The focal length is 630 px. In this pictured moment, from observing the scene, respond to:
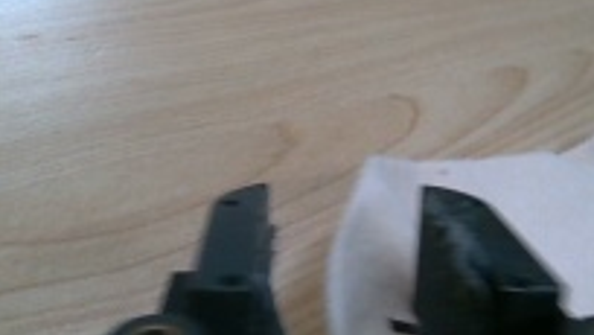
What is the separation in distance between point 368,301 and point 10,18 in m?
0.110

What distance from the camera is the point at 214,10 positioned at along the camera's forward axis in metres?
0.180

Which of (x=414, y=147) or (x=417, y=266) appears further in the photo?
(x=414, y=147)

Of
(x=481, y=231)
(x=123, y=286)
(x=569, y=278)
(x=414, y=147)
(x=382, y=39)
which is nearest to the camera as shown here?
(x=481, y=231)

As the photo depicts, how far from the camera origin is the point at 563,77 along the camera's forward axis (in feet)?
0.702

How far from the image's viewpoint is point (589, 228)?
0.167 metres

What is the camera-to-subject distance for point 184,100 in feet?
0.508

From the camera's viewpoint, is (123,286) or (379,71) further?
(379,71)

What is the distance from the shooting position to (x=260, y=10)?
7.34 inches

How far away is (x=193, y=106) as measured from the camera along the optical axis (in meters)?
0.155

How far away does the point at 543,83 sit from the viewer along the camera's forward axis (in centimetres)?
20.8

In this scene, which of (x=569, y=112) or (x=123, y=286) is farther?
(x=569, y=112)

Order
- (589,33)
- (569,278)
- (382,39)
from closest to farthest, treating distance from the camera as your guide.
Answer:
1. (569,278)
2. (382,39)
3. (589,33)

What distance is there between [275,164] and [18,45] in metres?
0.067

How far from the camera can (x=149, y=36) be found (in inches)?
6.51

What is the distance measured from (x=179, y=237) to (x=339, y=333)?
0.042 meters

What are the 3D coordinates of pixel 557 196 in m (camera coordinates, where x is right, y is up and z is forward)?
(0.070, -0.008, 0.172)

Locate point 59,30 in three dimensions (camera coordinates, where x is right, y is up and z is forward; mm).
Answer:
(-58, 33, 157)

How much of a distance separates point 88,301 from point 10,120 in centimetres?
4.6

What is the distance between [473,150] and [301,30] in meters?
0.059

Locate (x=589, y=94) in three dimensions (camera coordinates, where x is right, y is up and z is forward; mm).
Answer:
(96, 23, 212)

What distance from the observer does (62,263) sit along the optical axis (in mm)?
119

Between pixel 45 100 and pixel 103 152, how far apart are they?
0.019 m
